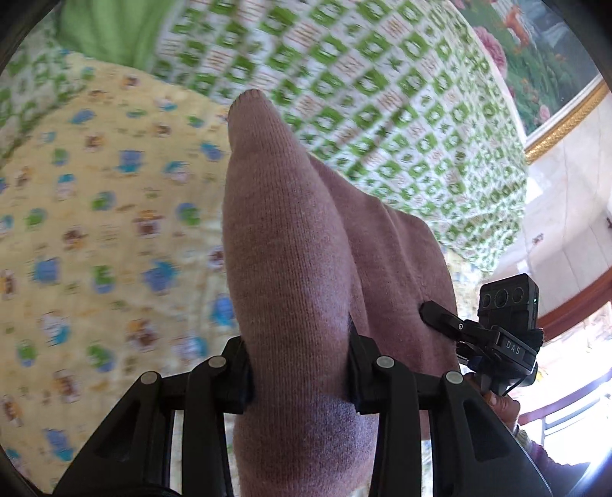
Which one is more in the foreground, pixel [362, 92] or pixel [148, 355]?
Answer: pixel [148, 355]
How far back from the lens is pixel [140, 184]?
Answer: 20.5 cm
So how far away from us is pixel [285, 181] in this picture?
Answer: 10.5 cm
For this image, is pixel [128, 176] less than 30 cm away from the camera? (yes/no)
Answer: yes
